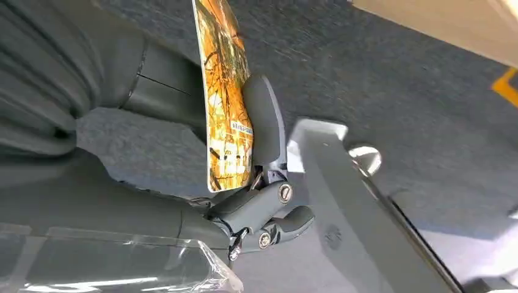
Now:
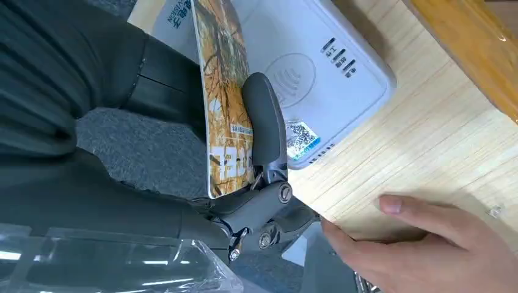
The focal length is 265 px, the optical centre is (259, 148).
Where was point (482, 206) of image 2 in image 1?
out of view
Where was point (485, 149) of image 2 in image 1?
out of view
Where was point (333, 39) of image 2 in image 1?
out of view
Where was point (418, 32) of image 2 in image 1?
out of view
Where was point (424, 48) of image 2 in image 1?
out of view
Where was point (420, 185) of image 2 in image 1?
out of view
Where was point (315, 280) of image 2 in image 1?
[318, 169]
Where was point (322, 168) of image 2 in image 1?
out of view
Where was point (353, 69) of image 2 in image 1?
out of view
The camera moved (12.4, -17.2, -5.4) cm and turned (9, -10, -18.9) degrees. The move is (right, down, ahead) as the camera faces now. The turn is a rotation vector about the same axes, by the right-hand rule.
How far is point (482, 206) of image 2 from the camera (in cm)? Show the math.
Same point in image 1: out of view, so can't triangulate
Depth ≈ 22.0 cm
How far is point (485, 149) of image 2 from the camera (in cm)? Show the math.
Same point in image 1: out of view, so can't triangulate
Depth ≈ 19.5 cm
